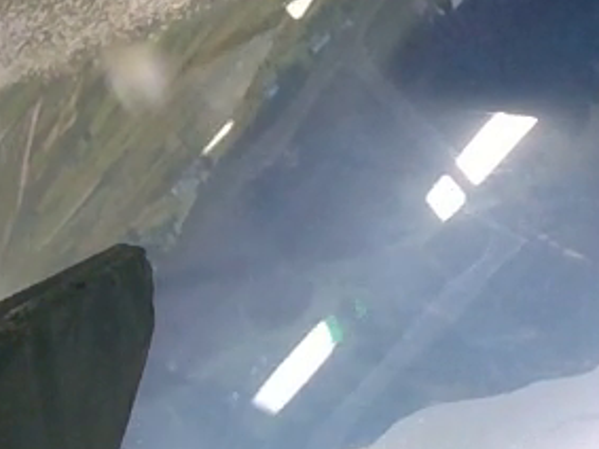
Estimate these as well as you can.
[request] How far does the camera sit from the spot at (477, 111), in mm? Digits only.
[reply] 159
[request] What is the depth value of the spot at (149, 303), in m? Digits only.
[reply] 0.157
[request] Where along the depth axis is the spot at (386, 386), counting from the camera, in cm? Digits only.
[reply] 21.0
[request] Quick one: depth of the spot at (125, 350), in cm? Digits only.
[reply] 14.5
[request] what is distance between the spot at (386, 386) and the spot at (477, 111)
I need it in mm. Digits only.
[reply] 77
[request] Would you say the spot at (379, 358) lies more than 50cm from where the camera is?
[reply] No
